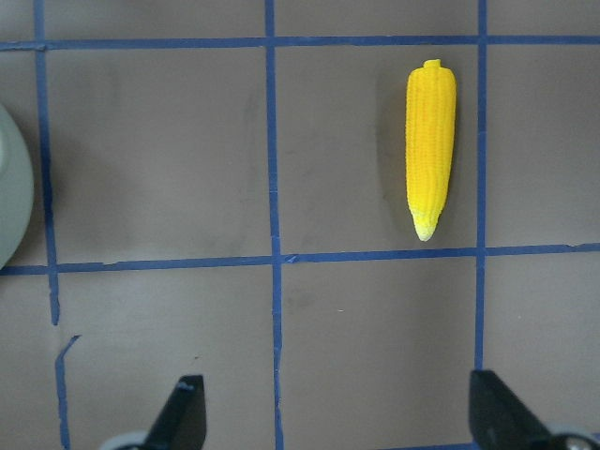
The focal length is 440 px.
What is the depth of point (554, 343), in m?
0.519
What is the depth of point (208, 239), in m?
0.482
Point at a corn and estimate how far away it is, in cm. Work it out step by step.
Position in the image: (432, 83)
Edge pixels: (425, 240), (432, 60)
Apparent span = √((432 - 425)² + (240 - 60)²) = 180 px
Actual span ≈ 18.7 cm
Distance = focal length · actual span / apparent span = 440 · 18.7 / 180 = 45.7 cm
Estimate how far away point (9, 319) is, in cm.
47.7
